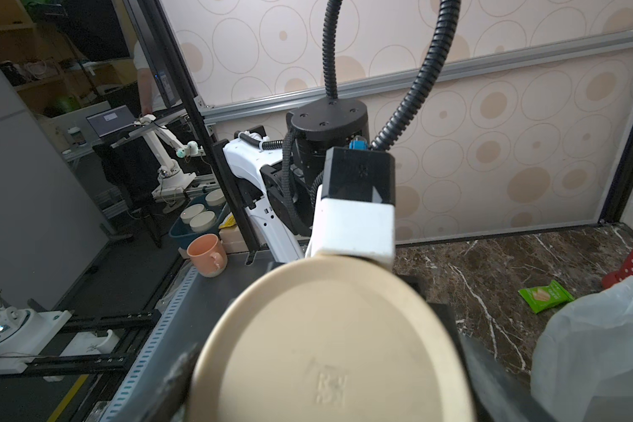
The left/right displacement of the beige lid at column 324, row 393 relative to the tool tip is 0.002 metres left.
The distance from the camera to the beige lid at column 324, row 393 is 0.069 metres.
